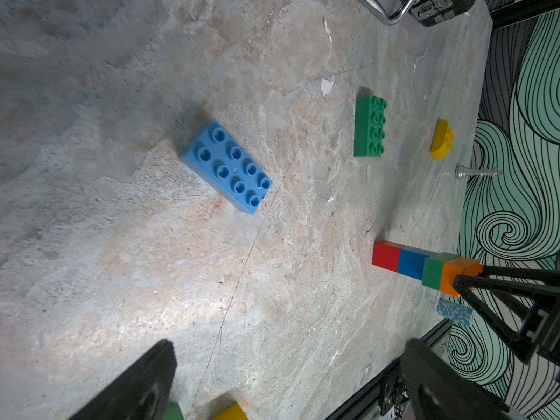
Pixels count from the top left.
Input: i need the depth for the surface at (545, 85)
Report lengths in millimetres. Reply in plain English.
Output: Depth: 533 mm.
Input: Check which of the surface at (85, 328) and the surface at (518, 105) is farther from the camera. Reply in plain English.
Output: The surface at (518, 105) is further away.
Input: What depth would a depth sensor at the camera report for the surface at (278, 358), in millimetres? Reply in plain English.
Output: Estimated at 253 mm.
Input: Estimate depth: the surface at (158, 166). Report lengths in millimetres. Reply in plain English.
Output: Depth: 162 mm.
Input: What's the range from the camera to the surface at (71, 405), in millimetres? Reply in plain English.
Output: The camera is 147 mm from the surface at (71, 405).
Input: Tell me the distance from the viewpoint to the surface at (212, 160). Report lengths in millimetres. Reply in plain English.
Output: It's 162 mm away.
